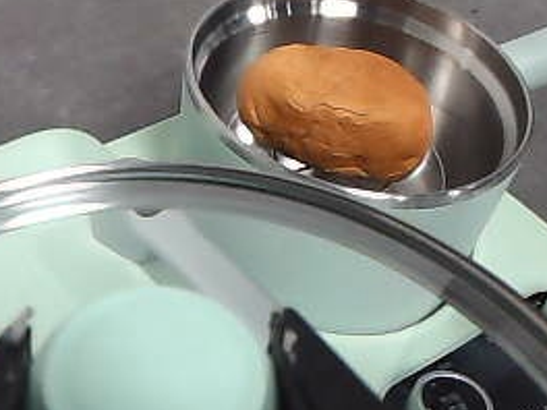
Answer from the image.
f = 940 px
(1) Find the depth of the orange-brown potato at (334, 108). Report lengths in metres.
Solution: 0.426 m or so.
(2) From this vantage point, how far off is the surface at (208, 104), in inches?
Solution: 16.1 in, roughly.
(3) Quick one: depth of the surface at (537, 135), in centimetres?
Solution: About 65.2 cm from the camera.
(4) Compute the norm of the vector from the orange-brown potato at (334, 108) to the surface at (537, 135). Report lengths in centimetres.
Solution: My estimate is 26.9 cm.
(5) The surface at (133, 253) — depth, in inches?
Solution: The depth is 15.6 in.
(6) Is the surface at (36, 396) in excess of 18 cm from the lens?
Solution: nope
